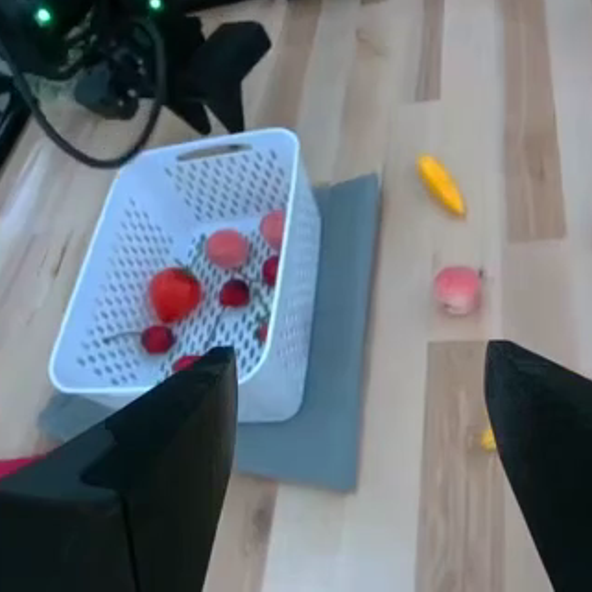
Someone facing the camera is told to glance toward the strawberry at (x=176, y=288). With 12 o'clock straight ahead, should they glance nearer 3 o'clock or 9 o'clock? 3 o'clock.
Looking at a transparency of this image from the side where it reads correctly, is the strawberry at (x=176, y=288) to the right or left? Left.
